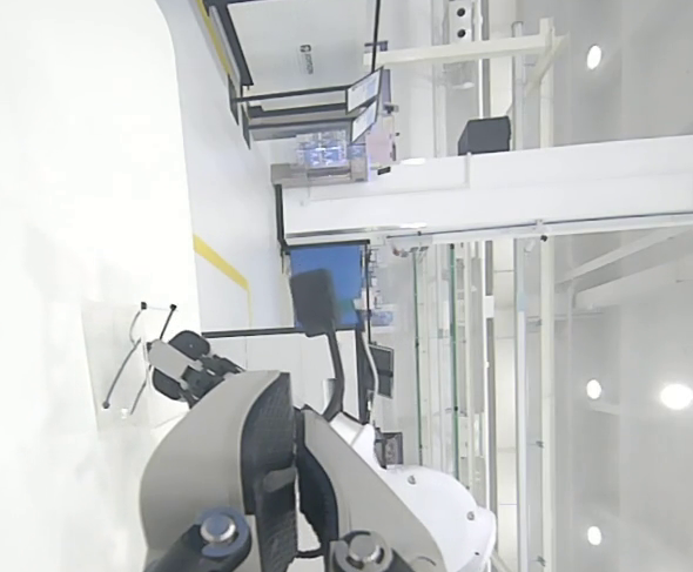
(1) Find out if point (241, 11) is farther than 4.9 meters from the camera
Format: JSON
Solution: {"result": false}
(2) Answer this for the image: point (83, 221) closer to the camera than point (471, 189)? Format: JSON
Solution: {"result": true}
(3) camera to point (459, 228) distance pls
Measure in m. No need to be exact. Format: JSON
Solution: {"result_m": 3.2}
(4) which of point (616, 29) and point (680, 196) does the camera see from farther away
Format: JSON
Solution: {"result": "point (616, 29)"}
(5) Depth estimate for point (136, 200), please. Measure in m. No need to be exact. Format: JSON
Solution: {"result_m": 0.5}
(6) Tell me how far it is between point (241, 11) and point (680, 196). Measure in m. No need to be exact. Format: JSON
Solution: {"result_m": 2.3}
